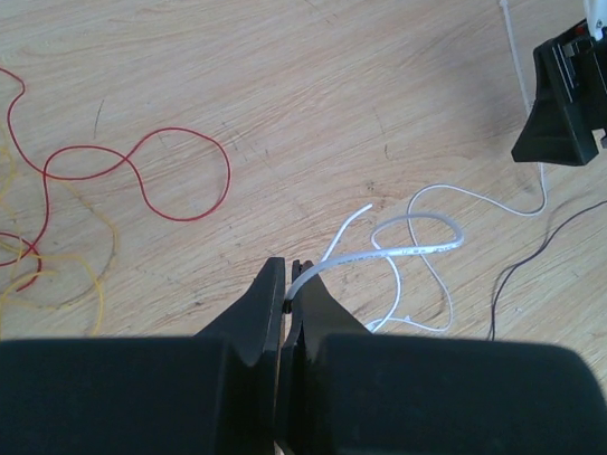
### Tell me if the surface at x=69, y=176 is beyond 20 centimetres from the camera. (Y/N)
Y

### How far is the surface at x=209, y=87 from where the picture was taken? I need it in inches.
16.5 inches

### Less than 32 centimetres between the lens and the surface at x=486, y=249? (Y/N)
N

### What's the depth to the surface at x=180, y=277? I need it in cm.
35.3 centimetres

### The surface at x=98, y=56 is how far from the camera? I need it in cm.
40.9 centimetres

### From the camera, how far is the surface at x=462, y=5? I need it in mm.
517 millimetres

